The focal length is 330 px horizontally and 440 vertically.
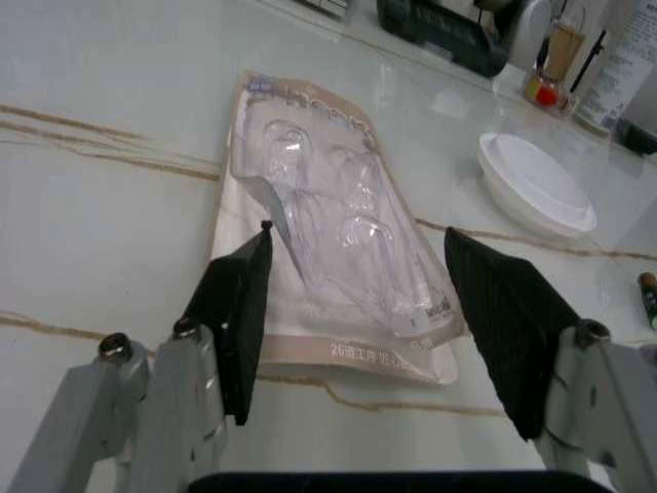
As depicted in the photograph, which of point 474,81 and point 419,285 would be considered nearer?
point 419,285

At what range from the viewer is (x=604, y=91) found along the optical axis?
1.580ft

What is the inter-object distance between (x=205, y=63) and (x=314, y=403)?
0.205m

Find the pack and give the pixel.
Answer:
[339, 248]

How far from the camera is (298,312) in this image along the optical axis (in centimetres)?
12.5

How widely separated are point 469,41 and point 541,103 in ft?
0.409

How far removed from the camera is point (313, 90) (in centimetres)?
24.0

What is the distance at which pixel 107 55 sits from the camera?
201mm

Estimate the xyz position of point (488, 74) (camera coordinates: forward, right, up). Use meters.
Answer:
(0.496, 0.243, 0.196)

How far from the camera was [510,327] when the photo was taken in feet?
0.313

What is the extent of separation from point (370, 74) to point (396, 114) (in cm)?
6.2

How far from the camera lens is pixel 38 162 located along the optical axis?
0.134 m

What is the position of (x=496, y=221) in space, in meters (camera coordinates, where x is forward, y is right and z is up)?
(0.222, 0.114, 0.013)

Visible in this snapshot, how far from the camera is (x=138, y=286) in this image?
4.50 inches

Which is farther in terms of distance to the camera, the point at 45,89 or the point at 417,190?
the point at 417,190

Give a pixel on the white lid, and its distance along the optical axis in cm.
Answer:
(536, 183), 24.9 cm

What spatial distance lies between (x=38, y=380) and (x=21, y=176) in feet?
0.242

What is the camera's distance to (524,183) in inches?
9.17

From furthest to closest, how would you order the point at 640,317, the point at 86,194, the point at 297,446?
the point at 640,317, the point at 86,194, the point at 297,446
